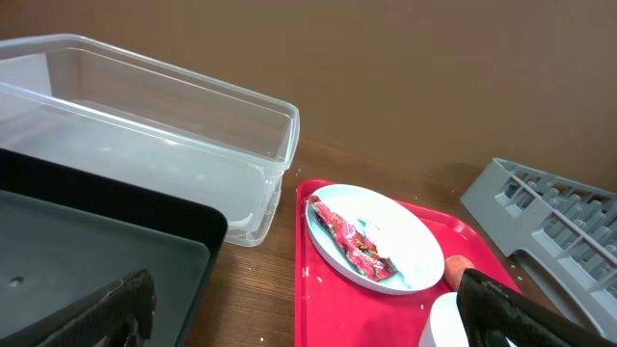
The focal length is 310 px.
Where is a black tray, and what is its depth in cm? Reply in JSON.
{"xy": [87, 252], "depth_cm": 26.4}
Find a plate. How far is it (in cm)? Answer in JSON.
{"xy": [415, 236], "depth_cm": 43.1}
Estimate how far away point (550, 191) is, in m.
0.619
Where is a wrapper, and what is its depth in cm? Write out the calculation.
Location: (352, 245)
Opposite edges: (310, 197), (385, 279)
Size in pixels = √((385 − 310)² + (279 − 197)²) = 111 px
Physical size ≈ 13.2 cm
Distance from the camera = focal length × physical size ÷ size in pixels = 310 × 13.2 ÷ 111 = 36.9 cm
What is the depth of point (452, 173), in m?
0.658
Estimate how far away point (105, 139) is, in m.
0.274
